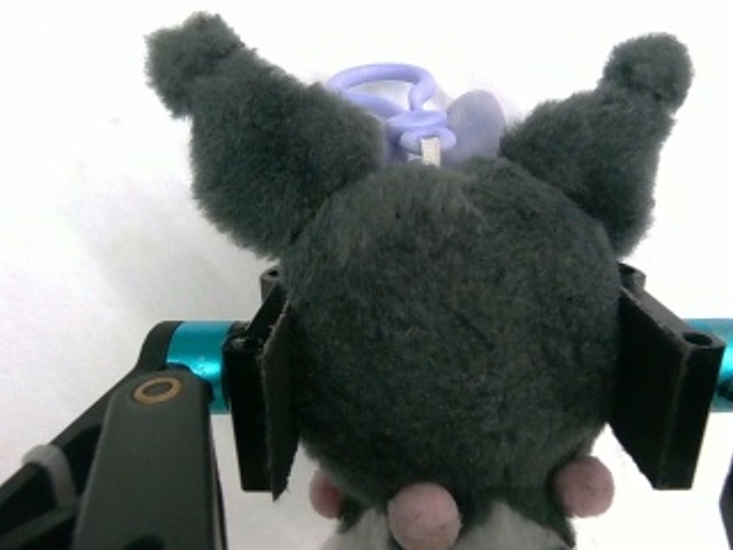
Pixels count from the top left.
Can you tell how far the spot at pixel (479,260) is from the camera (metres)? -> 0.060
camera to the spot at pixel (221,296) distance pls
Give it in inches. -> 5.6
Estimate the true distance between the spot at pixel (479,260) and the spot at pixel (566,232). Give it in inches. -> 0.6
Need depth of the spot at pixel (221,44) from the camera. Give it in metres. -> 0.071
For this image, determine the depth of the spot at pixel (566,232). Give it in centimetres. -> 6.4
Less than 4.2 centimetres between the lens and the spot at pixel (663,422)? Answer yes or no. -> no
